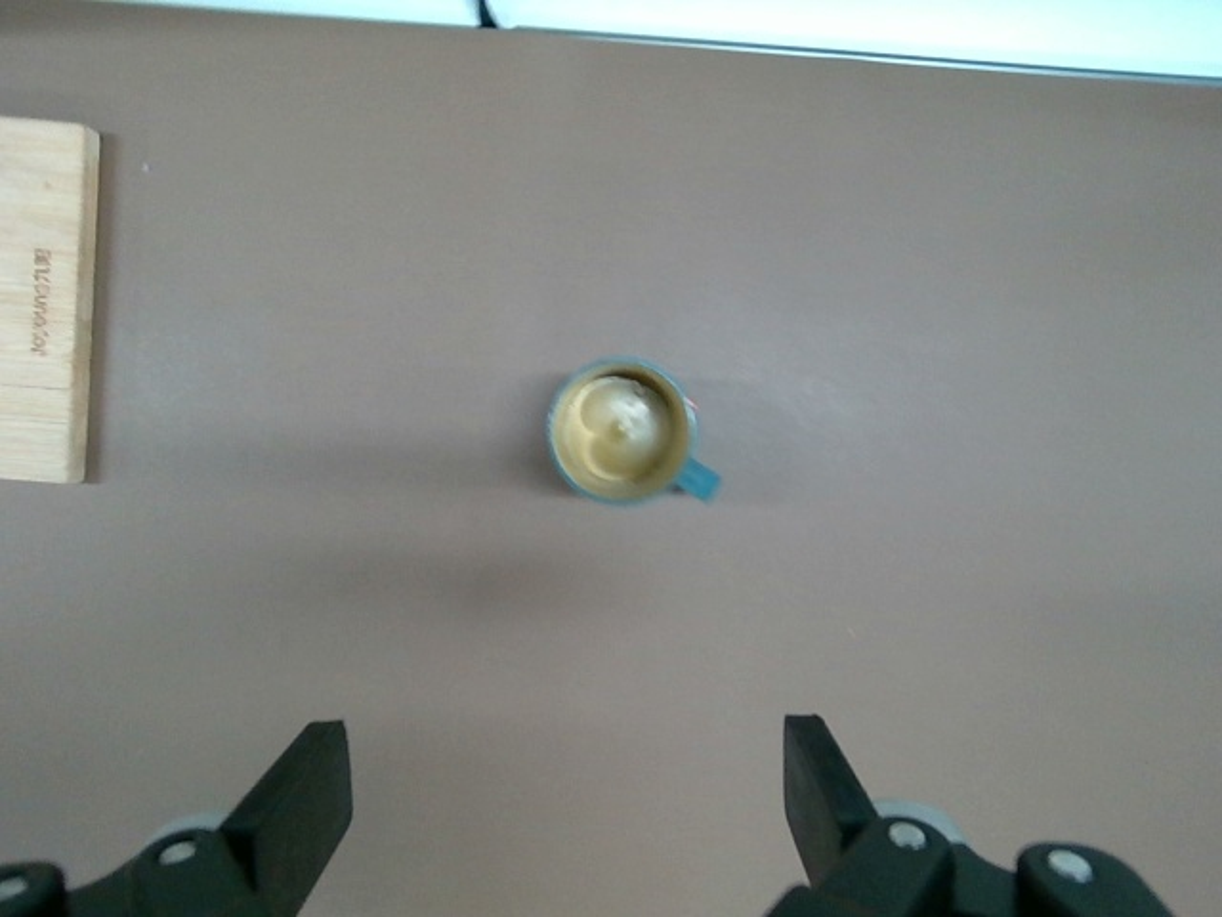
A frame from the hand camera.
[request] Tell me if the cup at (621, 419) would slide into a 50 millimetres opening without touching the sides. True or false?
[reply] False
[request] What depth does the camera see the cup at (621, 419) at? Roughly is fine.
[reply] From where the picture was taken, the cup at (621, 419) is about 505 millimetres away.
